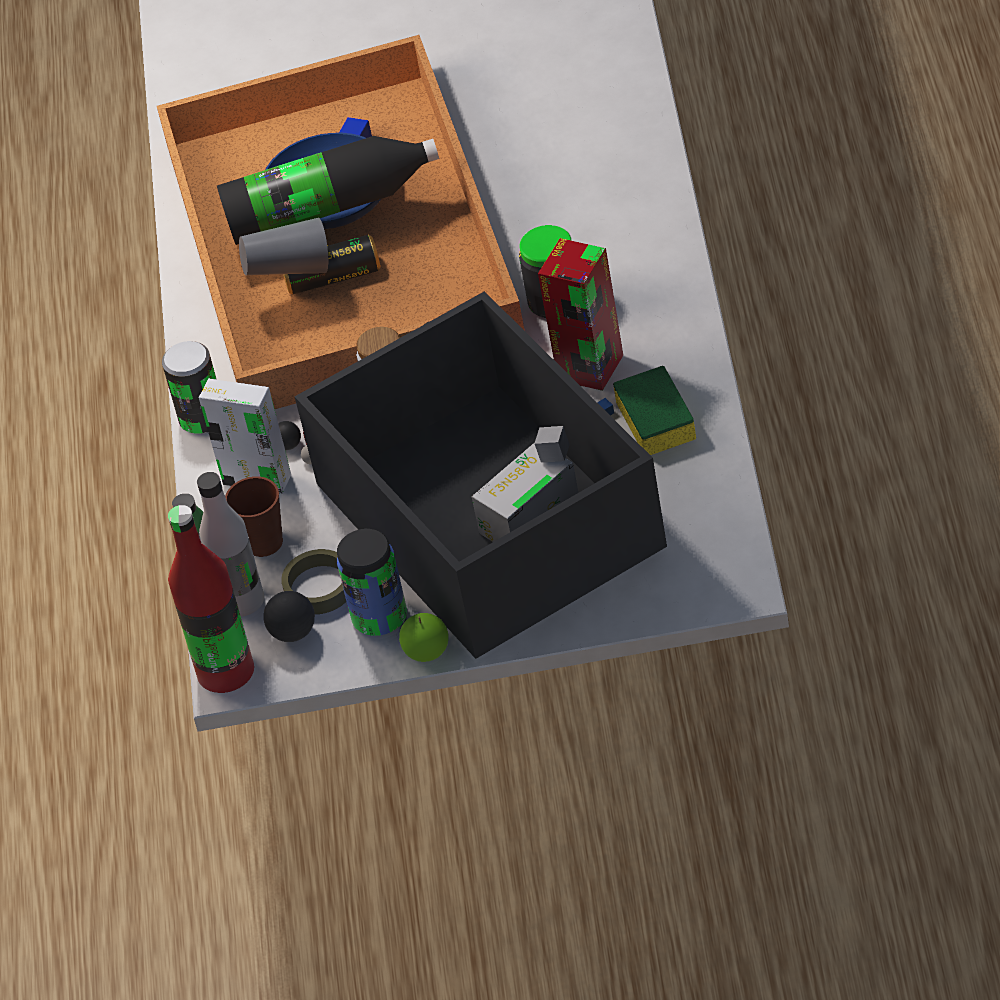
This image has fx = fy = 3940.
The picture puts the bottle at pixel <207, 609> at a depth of 4.95 m.
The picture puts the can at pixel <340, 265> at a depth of 5.52 m.
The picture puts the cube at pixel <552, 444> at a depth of 5.13 m.
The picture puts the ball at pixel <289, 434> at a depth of 5.32 m.
